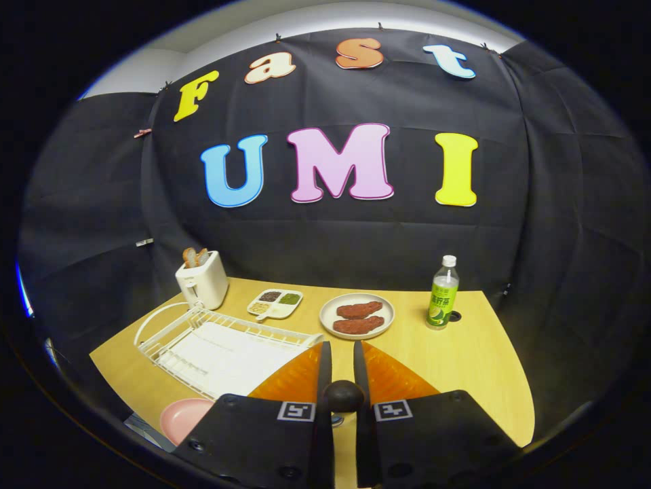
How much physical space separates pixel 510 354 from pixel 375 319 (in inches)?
14.43

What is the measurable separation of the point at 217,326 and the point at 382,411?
2.060ft

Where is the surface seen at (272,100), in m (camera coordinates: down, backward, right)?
(-0.633, -0.664, -0.220)

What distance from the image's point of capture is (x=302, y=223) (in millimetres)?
783

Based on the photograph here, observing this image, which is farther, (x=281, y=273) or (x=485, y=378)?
(x=281, y=273)

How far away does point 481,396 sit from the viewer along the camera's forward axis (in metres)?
0.231

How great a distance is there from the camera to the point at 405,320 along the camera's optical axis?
52.5 cm

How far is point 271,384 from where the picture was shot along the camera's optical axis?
0.264ft

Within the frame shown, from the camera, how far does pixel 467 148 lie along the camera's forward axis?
587 millimetres

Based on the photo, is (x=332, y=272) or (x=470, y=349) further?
(x=332, y=272)

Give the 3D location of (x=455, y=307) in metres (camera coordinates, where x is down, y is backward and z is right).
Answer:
(0.204, -0.533, 0.369)

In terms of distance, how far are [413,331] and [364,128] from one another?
2.357 feet

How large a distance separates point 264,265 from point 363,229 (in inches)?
16.81

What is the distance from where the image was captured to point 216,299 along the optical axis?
0.653 metres

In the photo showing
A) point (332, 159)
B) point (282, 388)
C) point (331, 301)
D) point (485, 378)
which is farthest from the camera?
point (332, 159)

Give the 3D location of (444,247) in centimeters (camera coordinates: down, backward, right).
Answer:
(0.9, -70.5, 41.9)

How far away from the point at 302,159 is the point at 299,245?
0.352m

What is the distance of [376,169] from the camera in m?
0.677

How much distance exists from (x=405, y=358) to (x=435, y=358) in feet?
0.220

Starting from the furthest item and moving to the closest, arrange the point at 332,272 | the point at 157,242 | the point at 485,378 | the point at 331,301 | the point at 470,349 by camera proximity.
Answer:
the point at 157,242 → the point at 332,272 → the point at 331,301 → the point at 470,349 → the point at 485,378

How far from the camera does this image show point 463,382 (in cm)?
28.3

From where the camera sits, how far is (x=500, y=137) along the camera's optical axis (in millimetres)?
536

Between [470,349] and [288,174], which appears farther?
[288,174]
